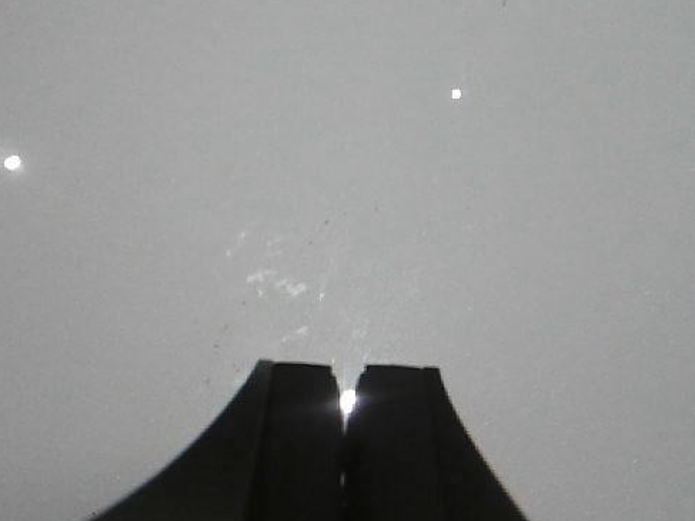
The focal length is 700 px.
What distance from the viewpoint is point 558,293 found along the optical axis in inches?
14.14

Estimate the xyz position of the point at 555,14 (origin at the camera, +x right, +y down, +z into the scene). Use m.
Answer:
(0.157, -0.185, 0.530)

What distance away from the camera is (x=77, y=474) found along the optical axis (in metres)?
0.325

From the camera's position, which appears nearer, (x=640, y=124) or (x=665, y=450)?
(x=665, y=450)

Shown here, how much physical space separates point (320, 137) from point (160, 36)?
0.206 m

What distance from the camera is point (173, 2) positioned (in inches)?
24.35

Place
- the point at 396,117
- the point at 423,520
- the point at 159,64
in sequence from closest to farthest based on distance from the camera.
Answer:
the point at 423,520, the point at 396,117, the point at 159,64

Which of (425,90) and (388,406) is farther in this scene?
(425,90)

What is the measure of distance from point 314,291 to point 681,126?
248 millimetres

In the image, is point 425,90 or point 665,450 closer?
point 665,450

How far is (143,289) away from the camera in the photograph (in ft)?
1.300

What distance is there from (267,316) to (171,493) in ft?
0.969

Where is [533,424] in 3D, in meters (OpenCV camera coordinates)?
(0.083, 0.073, 0.313)

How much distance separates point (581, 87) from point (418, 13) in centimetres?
15.5

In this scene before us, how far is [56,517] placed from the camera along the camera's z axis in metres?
0.313

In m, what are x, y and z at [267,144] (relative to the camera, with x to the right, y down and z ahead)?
(-0.054, -0.078, 0.469)

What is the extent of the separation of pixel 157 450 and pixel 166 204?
17.0 centimetres

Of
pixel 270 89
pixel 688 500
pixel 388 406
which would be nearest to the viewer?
pixel 388 406

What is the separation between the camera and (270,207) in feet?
1.406

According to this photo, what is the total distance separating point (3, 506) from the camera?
0.319 meters

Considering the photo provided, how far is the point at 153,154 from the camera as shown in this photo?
0.477 meters

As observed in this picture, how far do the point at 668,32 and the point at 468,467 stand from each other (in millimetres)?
496

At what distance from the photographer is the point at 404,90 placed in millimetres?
491
